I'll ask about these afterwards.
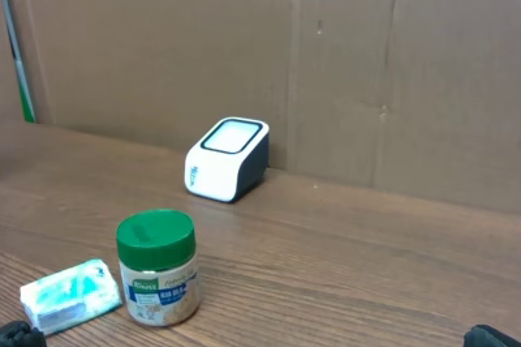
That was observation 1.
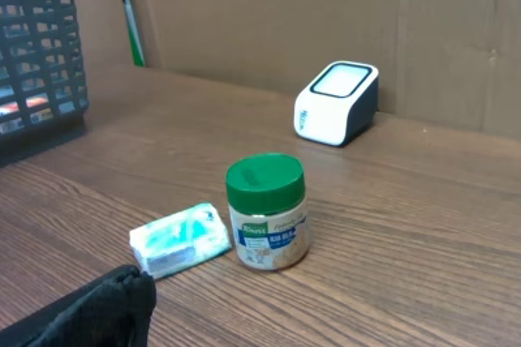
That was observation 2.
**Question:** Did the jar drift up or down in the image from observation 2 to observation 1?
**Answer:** Down

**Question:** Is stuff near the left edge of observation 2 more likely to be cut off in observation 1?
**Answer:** Yes

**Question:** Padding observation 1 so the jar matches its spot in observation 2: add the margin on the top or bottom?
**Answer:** Bottom

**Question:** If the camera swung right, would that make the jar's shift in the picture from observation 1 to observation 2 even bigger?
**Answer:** No

